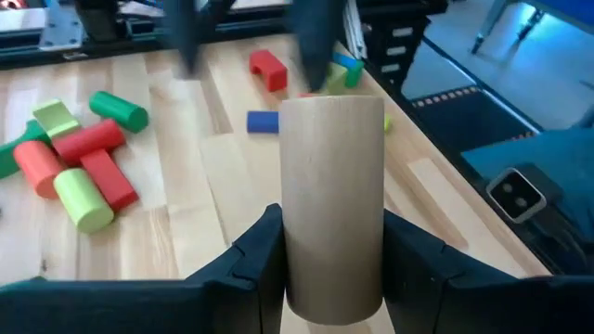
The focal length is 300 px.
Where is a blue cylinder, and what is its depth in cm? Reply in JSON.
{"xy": [263, 120], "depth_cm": 36.2}
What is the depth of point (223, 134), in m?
0.367
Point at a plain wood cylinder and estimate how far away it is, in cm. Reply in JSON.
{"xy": [330, 124], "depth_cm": 7.5}
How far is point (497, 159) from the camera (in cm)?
66.7
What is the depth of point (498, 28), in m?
2.424
